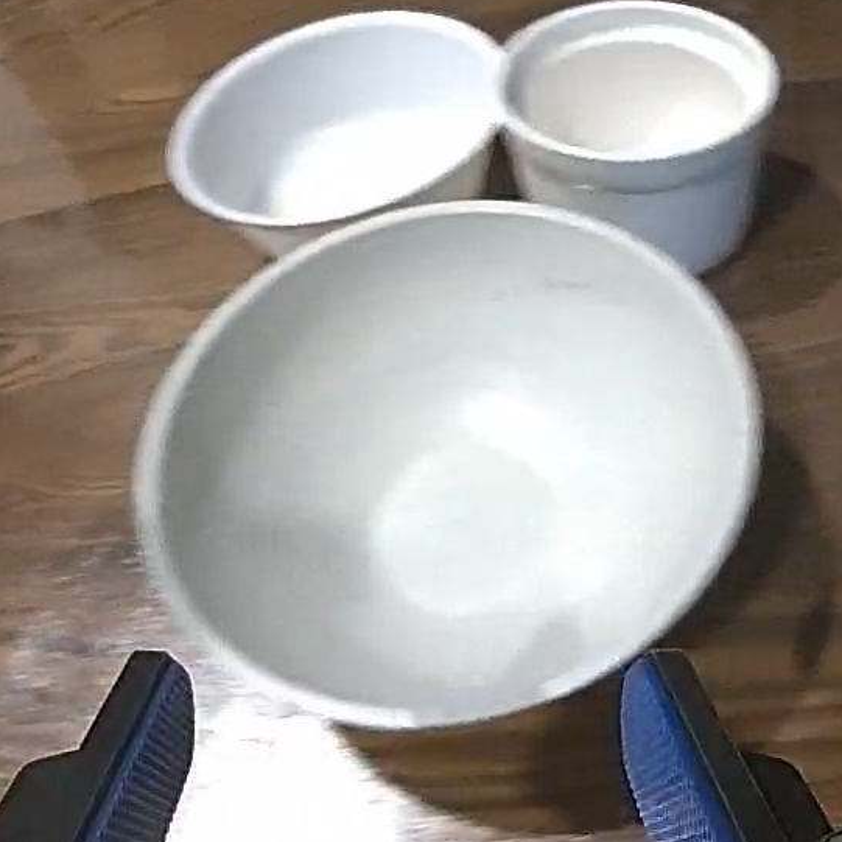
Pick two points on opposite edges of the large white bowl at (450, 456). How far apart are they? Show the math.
Actual size ≈ 14.1 cm
Edges: (139, 526), (759, 402)
Size in pixels = √((759 - 139)² + (526 - 402)²) = 632 px
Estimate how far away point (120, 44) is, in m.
0.470
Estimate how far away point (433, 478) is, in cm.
26.3
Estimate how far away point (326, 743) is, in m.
0.234
